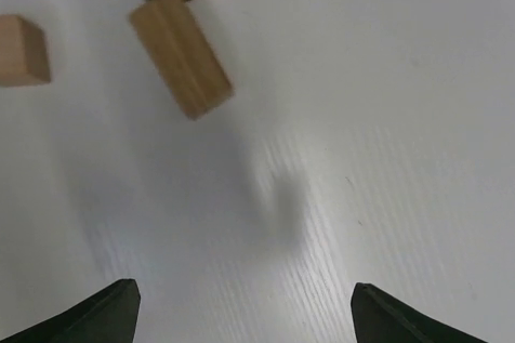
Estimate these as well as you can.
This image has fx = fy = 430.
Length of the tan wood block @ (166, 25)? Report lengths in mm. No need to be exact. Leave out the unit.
61
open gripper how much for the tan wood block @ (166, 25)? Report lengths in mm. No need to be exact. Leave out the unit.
29
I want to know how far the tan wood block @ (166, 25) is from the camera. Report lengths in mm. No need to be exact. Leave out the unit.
217
